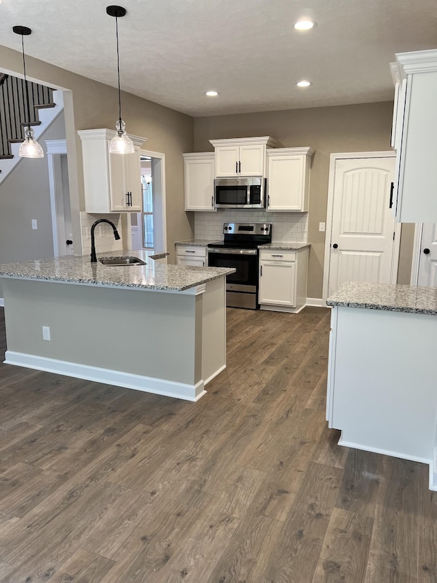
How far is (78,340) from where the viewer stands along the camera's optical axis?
12.1 feet

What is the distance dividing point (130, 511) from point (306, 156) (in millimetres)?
4851

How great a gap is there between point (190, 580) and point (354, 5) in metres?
3.33

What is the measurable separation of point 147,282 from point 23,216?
341 centimetres

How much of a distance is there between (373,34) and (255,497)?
333 cm

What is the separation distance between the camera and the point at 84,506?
212cm

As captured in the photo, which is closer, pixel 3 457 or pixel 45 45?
pixel 3 457

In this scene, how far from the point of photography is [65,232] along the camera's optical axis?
557 centimetres

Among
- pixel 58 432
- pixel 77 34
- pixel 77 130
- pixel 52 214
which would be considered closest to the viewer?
pixel 58 432

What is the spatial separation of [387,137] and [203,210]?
2.64 meters

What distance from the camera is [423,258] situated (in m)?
5.43

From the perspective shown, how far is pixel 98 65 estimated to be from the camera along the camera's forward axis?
4070 millimetres

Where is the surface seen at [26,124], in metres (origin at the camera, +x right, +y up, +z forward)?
(-2.41, 2.10, 5.50)

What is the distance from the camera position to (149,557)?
1814 millimetres

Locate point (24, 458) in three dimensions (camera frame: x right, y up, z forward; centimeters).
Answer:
(-111, -96, 251)

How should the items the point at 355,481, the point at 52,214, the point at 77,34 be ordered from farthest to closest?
the point at 52,214, the point at 77,34, the point at 355,481

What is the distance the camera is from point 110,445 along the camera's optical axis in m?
2.65

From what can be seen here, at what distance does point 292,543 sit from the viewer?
74.7 inches

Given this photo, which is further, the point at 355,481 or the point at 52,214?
the point at 52,214

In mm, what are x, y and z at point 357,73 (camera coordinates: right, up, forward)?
(1364, 2139, 4297)

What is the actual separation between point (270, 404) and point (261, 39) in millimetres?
2812

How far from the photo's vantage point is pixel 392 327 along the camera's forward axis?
242 cm

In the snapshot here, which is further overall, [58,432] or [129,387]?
[129,387]
